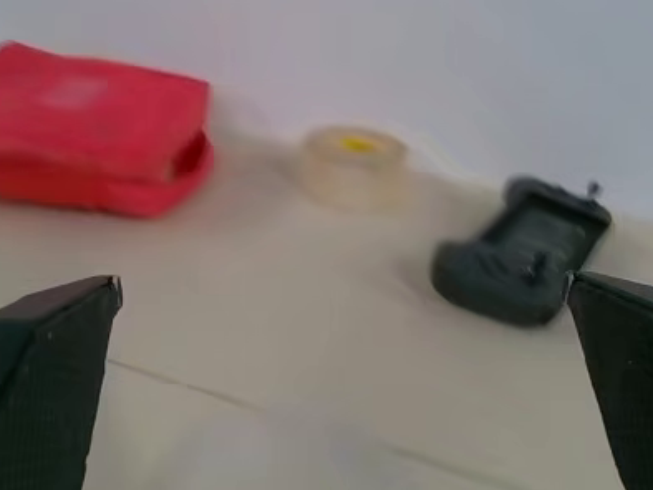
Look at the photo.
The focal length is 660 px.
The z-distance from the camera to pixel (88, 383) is 86 mm.
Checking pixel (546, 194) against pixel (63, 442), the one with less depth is pixel (63, 442).
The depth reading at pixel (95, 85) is 679 mm.
